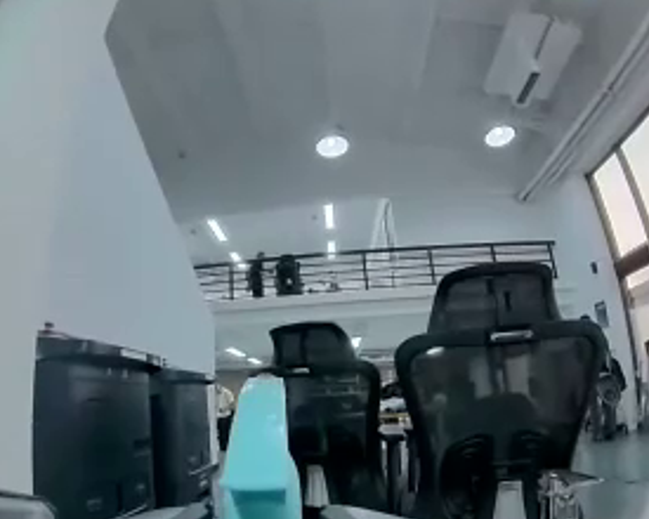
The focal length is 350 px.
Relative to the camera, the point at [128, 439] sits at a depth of 954 mm.
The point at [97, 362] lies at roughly 904 mm from the camera.
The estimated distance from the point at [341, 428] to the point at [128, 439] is 726 mm.
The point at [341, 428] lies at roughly 1120 mm from the camera.
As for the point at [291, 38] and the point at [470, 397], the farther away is the point at [291, 38].
